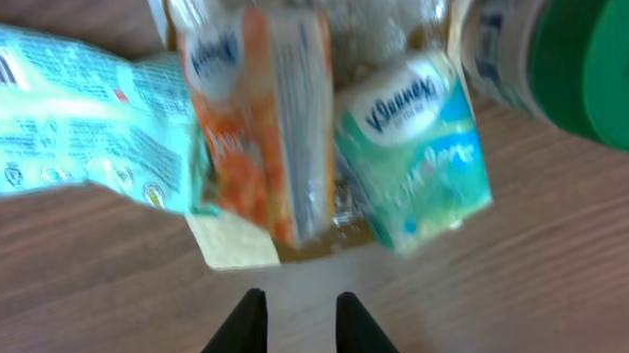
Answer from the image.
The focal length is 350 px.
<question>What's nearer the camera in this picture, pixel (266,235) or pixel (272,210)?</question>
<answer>Of pixel (266,235) and pixel (272,210), the shallower in depth is pixel (272,210).</answer>
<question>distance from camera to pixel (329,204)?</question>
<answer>Pixel (329,204) appears at a camera distance of 12.2 cm.</answer>
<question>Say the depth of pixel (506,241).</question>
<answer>Relative to the camera, pixel (506,241) sits at a depth of 22.0 cm.</answer>
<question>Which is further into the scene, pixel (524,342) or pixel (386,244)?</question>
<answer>Between pixel (386,244) and pixel (524,342), the one that lies farther from the camera is pixel (524,342).</answer>
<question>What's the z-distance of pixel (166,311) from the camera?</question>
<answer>The scene depth at pixel (166,311) is 22.4 cm.</answer>
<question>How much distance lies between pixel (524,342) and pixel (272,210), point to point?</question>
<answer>Measured in 3D, the distance from pixel (524,342) to pixel (272,210) is 25.1 cm.</answer>
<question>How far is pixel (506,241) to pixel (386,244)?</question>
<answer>The straight-line distance between pixel (506,241) and pixel (386,244) is 10.9 cm.</answer>
